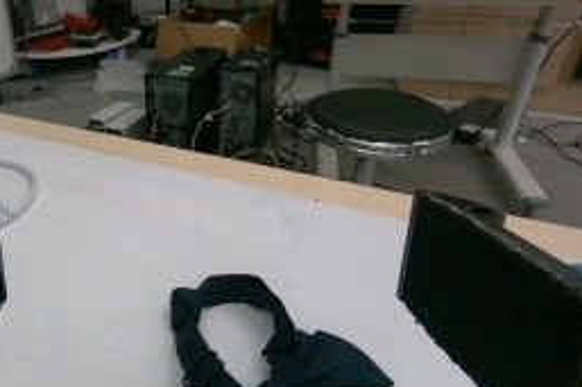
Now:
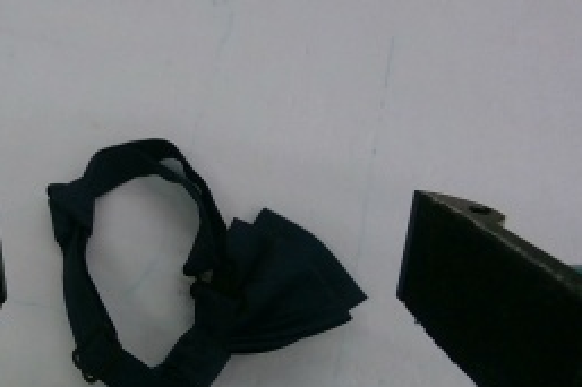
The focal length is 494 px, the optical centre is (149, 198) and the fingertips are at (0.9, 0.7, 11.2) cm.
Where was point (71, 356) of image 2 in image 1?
[180, 383]
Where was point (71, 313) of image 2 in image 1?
[182, 355]
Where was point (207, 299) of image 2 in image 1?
[282, 362]
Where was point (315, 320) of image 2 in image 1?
out of view
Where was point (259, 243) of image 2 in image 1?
[316, 343]
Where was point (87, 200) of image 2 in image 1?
[198, 303]
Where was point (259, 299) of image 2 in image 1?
[317, 370]
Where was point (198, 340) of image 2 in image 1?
[274, 383]
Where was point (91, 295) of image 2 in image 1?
[201, 341]
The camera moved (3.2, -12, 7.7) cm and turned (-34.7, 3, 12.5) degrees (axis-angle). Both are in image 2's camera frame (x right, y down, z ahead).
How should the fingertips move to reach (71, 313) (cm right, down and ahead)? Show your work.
In image 1: (182, 355)
Lens distortion: small
Corrected for the turn = (182, 355) rotated by (34.7, -3, -12.5) degrees = (155, 41)
Shift in y = 41 - 313 = -272 px
Pixels from centre = 41 - 198 = -157 px
Depth = (focal length × move down - pixels from centre × move ahead) / shift = (494 × (-12) - (-157) × 7.7) / (-272) = (-5928 - (-1208.9)) / (-272) = -4719.1 / (-272) = 17.3 cm
Right of the camera = (x - centre x) × depth / focal length = (71 - 149) × 17.3 / 494 = -2.7 cm
Down from the camera = (y - centre y) × depth / focal length = (313 - 198) × 17.3 / 494 = 4.0 cm
Offset = (right, down, depth) - fingertips = (-2.7, 4.0, 17.3) - (0.9, 0.7, 11.2) = (-3.6, 3.3, 6.1) cm
Between the fingers? no
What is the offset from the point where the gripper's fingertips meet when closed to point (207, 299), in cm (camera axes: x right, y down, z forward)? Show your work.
In image 1: (282, 362)
Lens distortion: small
Corrected for the turn = (282, 362) rotated by (34.7, -3, -12.5) degrees = (253, 25)
Shift in y = 25 - 299 = -274 px
Pixels from centre = 25 - 198 = -173 px
Depth = (focal length × move down - pixels from centre × move ahead) / shift = (494 × (-12) - (-173) × 7.7) / (-274) = (-5928 - (-1332.1)) / (-274) = -4595.9 / (-274) = 16.8 cm
Right of the camera = (x - centre x) × depth / focal length = (207 - 149) × 16.8 / 494 = 2.0 cm
Down from the camera = (y - centre y) × depth / focal length = (299 - 198) × 16.8 / 494 = 3.4 cm
Offset = (right, down, depth) - fingertips = (2.0, 3.4, 16.8) - (0.9, 0.7, 11.2) = (1.1, 2.7, 5.6) cm
Between the fingers? no
